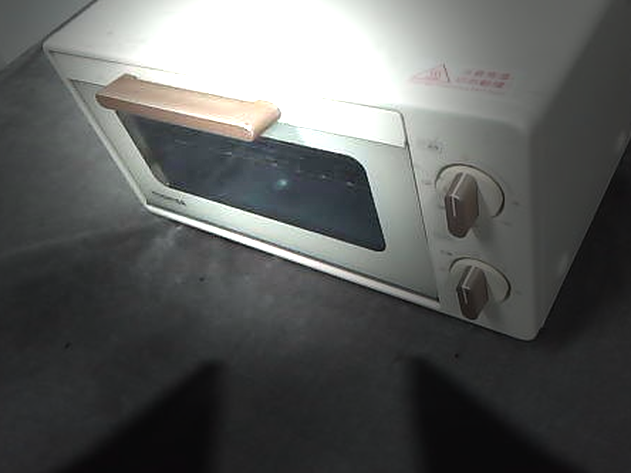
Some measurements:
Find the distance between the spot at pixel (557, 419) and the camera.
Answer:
39.6 centimeters
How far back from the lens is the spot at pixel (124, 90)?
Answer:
41.5 centimeters
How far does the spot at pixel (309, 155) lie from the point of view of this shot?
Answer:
40.9 centimeters
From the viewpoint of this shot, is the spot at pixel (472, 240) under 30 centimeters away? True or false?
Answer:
False
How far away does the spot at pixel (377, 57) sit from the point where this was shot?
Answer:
34.3 centimeters
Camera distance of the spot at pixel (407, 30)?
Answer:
35.3 centimeters
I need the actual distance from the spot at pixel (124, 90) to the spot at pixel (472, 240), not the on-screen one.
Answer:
24.0 centimeters
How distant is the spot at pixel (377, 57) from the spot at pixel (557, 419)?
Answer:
24.4 centimeters
